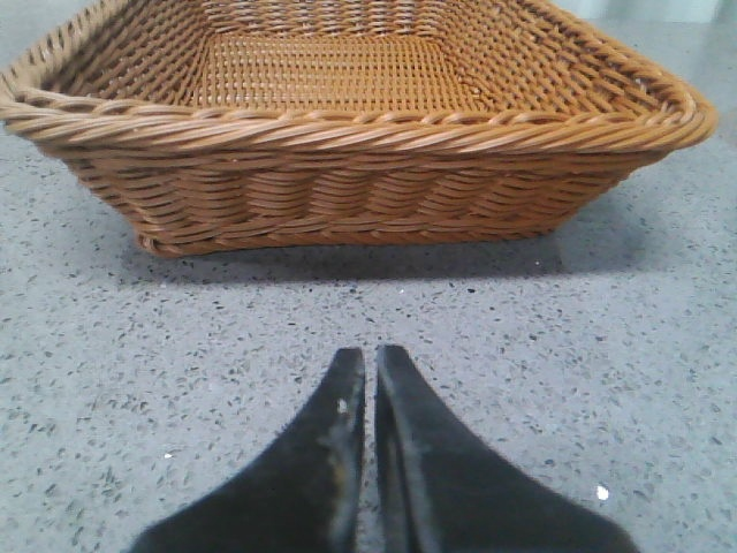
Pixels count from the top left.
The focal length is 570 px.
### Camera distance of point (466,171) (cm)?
roughly 18.4cm

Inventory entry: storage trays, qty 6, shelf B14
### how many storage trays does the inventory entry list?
The entry lists 6 storage trays.

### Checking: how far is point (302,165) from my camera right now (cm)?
roughly 17.5cm

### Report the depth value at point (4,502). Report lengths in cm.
roughly 13.6cm

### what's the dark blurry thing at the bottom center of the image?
The gripper's fingers

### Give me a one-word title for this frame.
Basket

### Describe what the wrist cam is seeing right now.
An empty brown woven basket sits on a grey speckled surface, partly cut off by the top of the frame. Dark, blurry gripper fingers come up from the bottom edge and point toward it. The surface between them is clear.

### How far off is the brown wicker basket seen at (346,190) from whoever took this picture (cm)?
roughly 19.1cm

